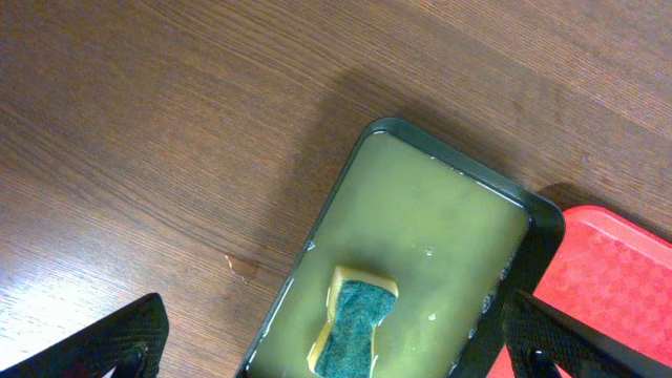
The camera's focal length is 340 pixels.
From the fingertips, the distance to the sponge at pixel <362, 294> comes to 7.7 in.
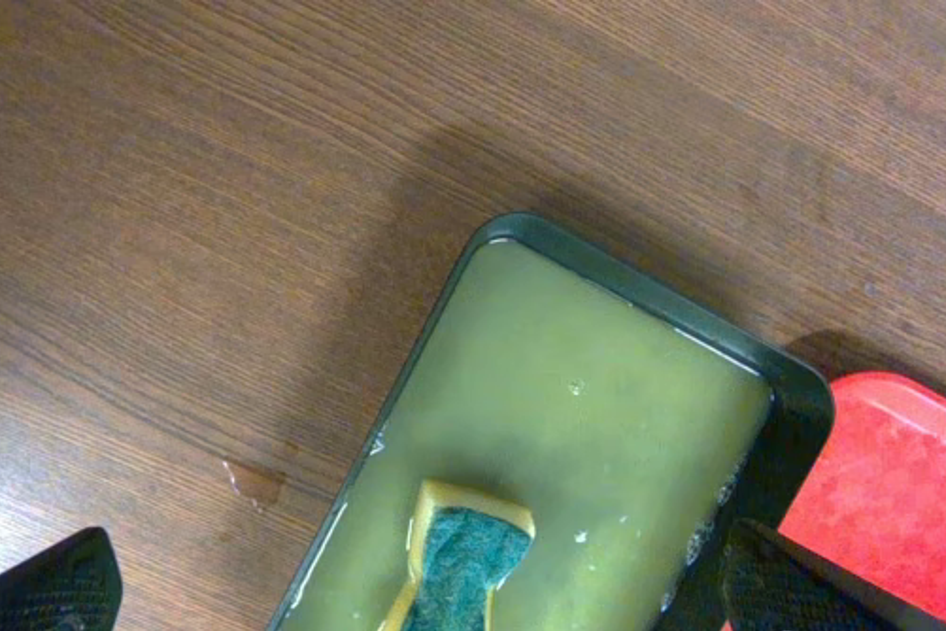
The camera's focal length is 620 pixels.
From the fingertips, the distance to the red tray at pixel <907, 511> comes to 13.8 in.
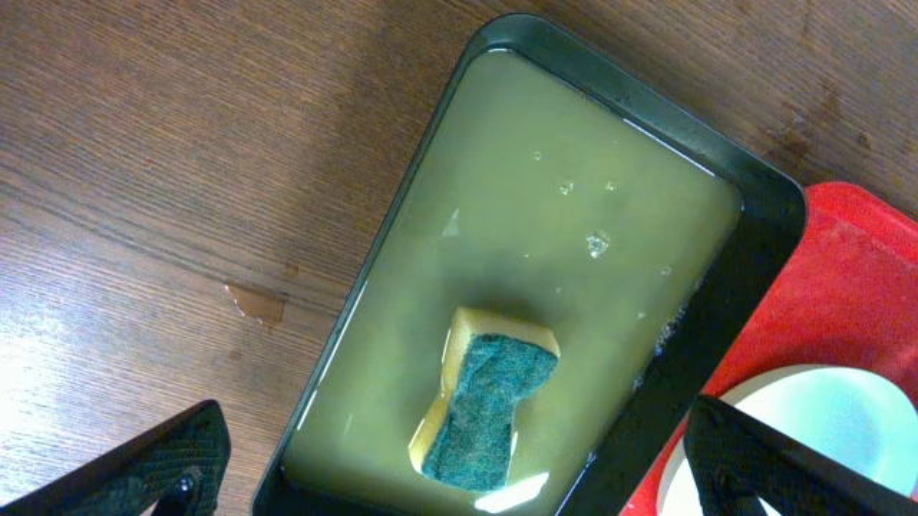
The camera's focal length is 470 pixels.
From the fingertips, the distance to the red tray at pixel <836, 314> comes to 12.3 in.
